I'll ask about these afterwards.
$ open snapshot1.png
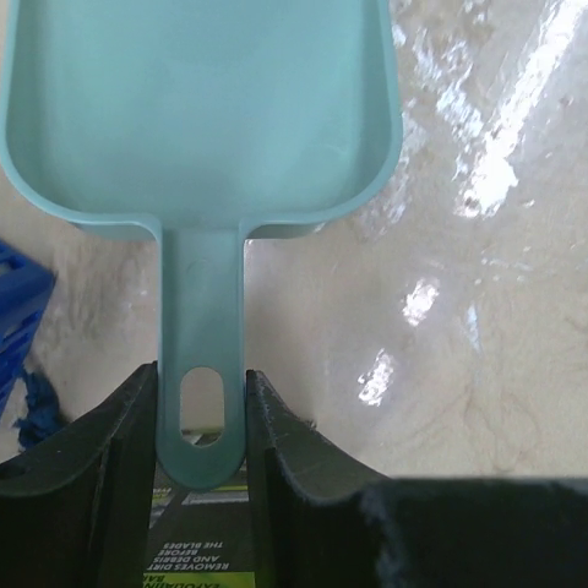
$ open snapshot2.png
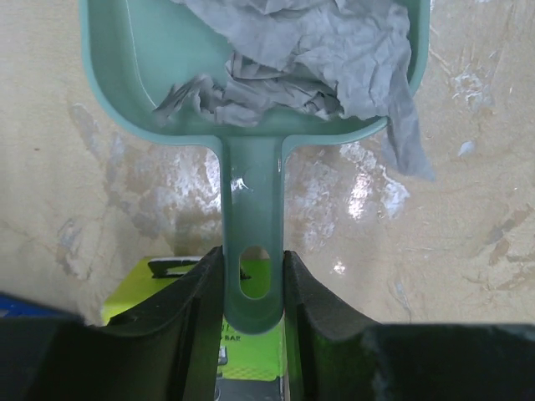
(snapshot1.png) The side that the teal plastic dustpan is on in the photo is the left.
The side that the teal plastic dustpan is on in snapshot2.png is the left.
